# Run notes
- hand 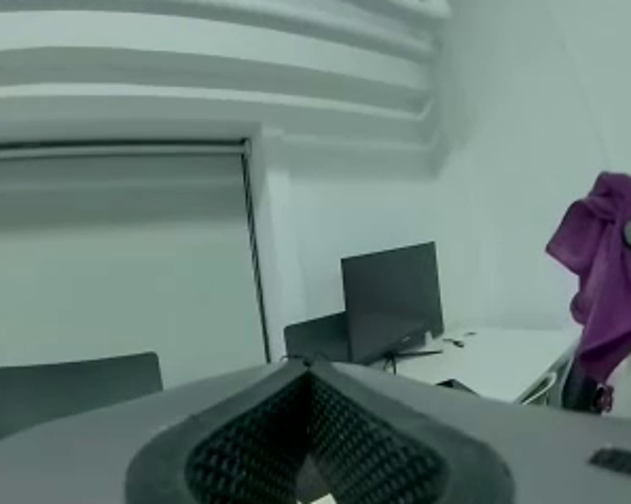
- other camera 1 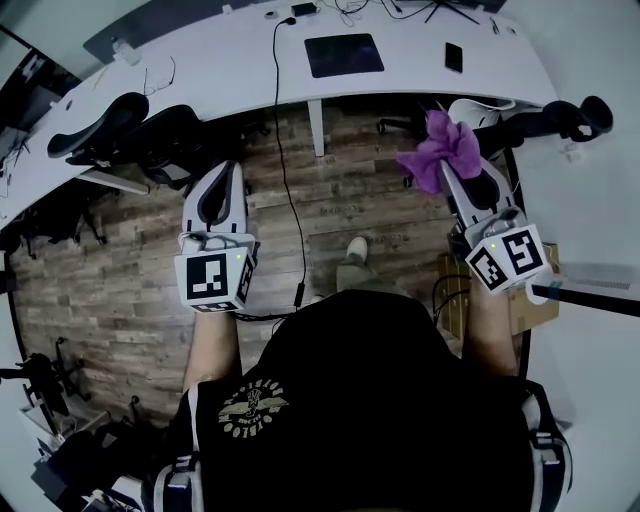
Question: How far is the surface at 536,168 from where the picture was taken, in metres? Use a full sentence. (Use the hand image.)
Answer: Seen from the camera, the surface at 536,168 lies at a depth of 1.284 m.

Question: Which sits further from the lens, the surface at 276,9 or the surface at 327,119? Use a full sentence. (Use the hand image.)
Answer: Between the surface at 327,119 and the surface at 276,9, the object deeper in the scene is the surface at 327,119.

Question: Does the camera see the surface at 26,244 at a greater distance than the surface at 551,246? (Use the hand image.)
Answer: yes

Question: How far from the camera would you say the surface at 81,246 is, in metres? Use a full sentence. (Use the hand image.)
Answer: From where the picture was taken, the surface at 81,246 is about 1.048 m away.

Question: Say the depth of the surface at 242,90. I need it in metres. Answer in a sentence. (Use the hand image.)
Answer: The distance between the camera and the surface at 242,90 comes out to 1.198 m.

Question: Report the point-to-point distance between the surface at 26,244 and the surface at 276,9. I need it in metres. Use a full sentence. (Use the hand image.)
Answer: Going straight from the surface at 26,244 to the surface at 276,9 covers 1.240 m.

